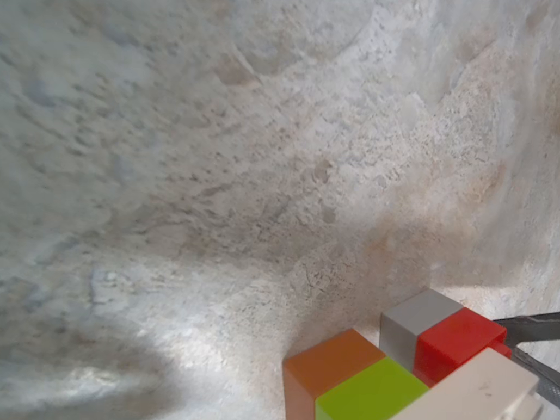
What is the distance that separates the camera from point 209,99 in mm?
87

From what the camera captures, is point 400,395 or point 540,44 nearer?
point 400,395

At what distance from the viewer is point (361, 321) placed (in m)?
0.131

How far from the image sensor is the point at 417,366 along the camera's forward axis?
12.5 centimetres

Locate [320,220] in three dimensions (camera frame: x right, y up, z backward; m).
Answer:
(0.013, -0.003, -0.109)

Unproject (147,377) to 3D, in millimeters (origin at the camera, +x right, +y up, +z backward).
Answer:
(-32, -40, -93)

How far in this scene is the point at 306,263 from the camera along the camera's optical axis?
111mm

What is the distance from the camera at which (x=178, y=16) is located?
8.1 centimetres

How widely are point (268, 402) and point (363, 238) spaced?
60mm

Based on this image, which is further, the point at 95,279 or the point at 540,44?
the point at 540,44

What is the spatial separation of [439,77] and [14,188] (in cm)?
11.6

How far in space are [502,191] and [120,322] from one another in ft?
0.536

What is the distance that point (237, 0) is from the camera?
8.5 centimetres

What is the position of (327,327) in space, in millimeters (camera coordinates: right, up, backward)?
(17, -39, -122)

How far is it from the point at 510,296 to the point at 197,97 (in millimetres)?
207

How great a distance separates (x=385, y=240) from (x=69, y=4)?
98mm

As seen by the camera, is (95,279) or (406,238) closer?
(95,279)

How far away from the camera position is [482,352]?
11.1cm

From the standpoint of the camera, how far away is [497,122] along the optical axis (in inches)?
5.71

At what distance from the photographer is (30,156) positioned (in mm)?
74

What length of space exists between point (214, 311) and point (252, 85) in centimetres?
5.3

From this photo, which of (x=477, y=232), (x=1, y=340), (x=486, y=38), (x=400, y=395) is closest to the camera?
(x=1, y=340)

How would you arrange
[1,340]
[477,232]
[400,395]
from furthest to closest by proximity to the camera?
[477,232], [400,395], [1,340]
